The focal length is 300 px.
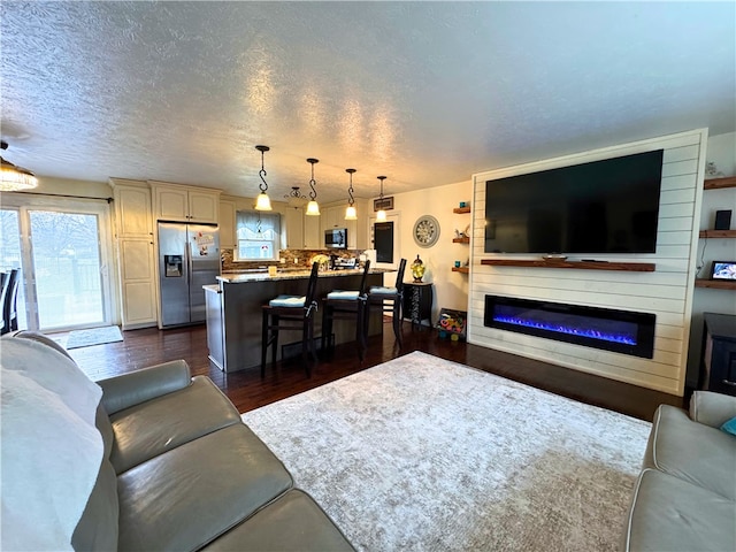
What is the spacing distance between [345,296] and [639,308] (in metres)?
3.00

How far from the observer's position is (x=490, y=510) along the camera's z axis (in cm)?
150

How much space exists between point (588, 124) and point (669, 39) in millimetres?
1090

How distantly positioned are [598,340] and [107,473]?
400cm

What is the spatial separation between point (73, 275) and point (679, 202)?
25.1 feet

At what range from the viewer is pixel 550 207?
11.1ft

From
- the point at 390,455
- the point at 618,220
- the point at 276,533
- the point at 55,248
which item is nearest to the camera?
the point at 276,533

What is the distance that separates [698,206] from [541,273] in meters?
1.40

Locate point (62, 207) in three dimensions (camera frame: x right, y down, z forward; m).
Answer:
(-4.51, -1.01, 4.46)

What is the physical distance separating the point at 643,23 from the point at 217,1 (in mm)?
1909

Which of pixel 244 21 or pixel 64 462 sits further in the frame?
pixel 244 21

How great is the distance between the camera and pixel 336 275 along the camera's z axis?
388cm

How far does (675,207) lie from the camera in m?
2.76

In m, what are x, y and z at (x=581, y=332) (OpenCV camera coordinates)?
(2.39, 0.64, 3.38)

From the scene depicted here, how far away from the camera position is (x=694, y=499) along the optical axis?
1.01 m

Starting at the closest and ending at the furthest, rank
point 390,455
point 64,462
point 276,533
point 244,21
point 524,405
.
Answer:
point 64,462, point 276,533, point 244,21, point 390,455, point 524,405

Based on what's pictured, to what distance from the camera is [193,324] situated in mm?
5172

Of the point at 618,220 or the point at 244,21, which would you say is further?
the point at 618,220

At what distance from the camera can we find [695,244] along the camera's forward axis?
2.68 meters

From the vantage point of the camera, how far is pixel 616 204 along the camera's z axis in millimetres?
2953

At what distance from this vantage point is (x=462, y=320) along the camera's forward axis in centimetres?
449

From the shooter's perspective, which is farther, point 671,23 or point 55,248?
point 55,248

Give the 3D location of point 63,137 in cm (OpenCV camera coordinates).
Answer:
(-284, -129, 282)
